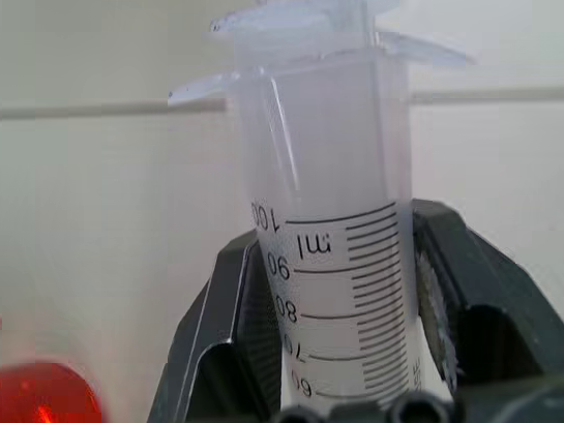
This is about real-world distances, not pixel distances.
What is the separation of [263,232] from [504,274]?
0.040 meters

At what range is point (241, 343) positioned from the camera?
6.1 centimetres

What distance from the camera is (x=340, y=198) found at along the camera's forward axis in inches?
2.69

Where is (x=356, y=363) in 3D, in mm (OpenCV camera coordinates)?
(14, 29, 77)

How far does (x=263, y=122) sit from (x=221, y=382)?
0.136ft

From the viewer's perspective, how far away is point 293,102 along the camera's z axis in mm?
66

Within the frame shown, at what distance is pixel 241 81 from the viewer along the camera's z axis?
0.225 feet

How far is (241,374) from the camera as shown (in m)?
0.062

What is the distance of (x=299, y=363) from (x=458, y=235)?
0.126 feet

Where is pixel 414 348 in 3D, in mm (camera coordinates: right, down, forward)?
(27, 28, 82)

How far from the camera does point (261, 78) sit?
0.067 meters

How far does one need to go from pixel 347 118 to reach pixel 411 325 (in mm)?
43

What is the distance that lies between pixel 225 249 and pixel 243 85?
0.098 ft

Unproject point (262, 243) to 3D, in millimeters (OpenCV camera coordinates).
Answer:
(-4, 6, 76)

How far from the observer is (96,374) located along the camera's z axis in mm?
178

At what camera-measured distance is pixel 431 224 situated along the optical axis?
7.2 cm

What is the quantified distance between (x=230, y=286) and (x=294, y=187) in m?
0.020

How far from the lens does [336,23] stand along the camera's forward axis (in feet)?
0.213
